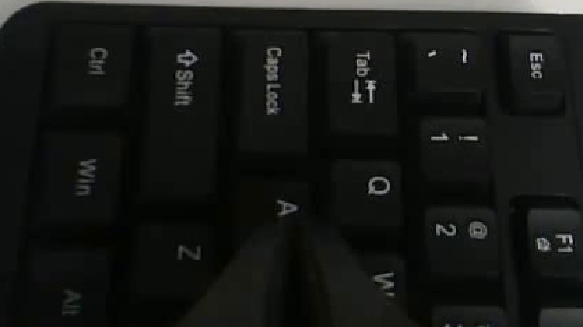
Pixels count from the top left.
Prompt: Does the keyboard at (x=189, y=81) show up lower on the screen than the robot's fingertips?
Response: No.

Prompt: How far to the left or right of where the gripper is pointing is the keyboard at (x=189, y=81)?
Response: 0.8 inches left, roughly.

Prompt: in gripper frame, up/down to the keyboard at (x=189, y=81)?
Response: Estimate: 1.1 inches up.

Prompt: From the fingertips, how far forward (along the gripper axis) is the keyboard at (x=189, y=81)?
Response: 1.5 inches from the fingertips.

